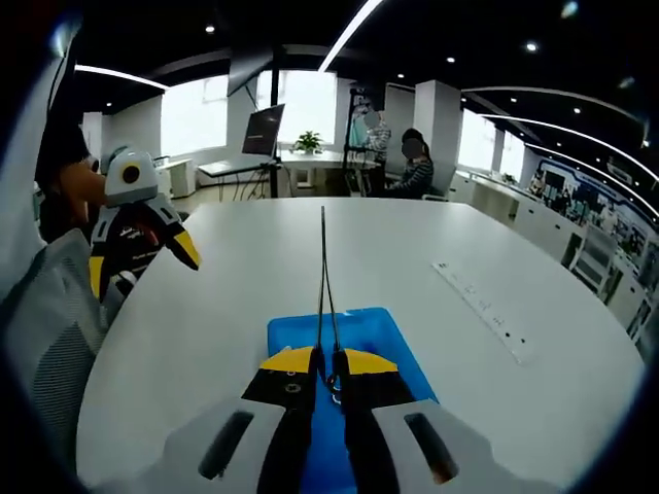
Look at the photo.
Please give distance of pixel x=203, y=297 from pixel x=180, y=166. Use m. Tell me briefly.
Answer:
About 4.20 meters, straight-line.
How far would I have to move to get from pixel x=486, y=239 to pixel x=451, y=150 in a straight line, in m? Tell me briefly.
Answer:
Somewhere around 4.06 meters.
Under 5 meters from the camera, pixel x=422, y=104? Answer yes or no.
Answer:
yes
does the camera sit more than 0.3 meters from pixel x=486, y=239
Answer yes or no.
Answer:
yes
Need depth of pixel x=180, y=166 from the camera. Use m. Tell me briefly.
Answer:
It's 3.13 meters away.
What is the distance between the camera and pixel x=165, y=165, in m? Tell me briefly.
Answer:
Looks like 3.02 meters.
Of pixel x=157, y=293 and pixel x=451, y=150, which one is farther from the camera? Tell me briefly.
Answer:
Pixel x=451, y=150 is further away.
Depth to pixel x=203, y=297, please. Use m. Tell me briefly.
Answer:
That's 0.28 meters.
